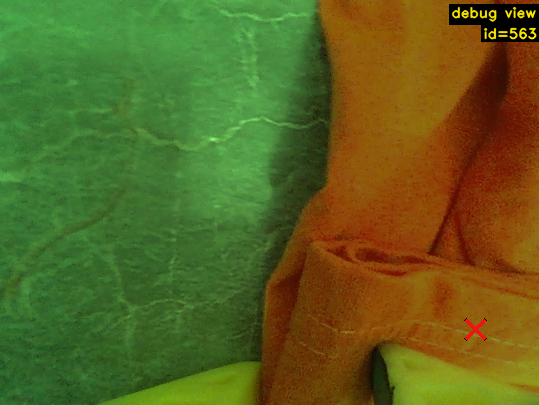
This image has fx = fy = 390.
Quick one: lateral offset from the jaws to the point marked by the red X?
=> 0.037 m right.
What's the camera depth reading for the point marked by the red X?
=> 0.092 m.
